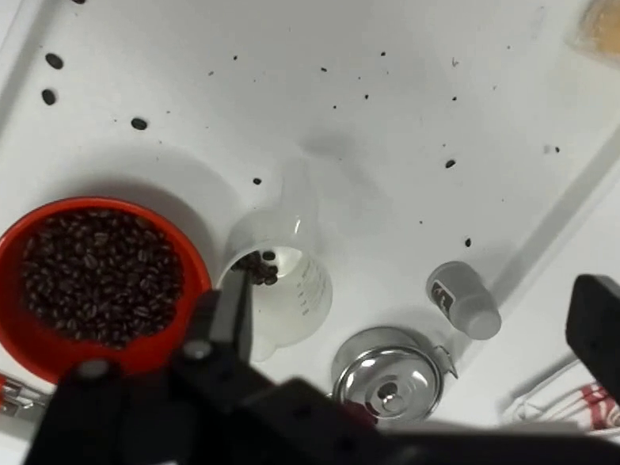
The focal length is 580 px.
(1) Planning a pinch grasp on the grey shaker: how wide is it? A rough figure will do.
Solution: 4cm.
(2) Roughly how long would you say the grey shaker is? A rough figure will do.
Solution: 8cm.
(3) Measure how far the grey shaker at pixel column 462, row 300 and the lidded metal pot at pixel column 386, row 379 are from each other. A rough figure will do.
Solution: 10cm.
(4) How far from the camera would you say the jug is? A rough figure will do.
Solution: 50cm.
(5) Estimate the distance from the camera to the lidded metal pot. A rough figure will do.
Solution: 49cm.
